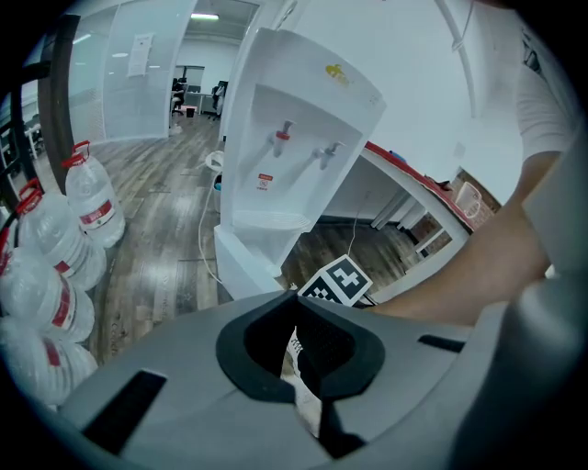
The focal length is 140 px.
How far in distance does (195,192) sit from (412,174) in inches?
52.13

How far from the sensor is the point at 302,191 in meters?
0.379

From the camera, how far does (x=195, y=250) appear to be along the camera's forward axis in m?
0.666

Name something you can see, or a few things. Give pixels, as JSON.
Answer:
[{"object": "water dispenser", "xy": [294, 156]}]

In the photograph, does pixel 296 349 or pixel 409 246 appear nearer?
pixel 296 349

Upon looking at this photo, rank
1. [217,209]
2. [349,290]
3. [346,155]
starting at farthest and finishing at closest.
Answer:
1. [217,209]
2. [346,155]
3. [349,290]

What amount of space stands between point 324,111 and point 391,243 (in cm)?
187.5

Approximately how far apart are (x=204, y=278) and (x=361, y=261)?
1.158 m

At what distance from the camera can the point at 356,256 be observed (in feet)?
3.766

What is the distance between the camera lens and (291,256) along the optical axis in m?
0.891

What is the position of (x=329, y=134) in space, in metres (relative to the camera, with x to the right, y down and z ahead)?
(0.072, -0.206, 0.252)

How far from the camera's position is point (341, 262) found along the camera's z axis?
0.197 m

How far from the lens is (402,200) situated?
1372 millimetres

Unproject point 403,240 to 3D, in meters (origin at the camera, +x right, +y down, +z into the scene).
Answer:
(1.696, 0.129, 1.843)

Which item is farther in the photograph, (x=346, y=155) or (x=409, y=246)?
(x=409, y=246)

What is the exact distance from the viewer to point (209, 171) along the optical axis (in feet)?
3.951

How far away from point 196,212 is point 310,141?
0.907 metres

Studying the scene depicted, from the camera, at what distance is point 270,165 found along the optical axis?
292 mm
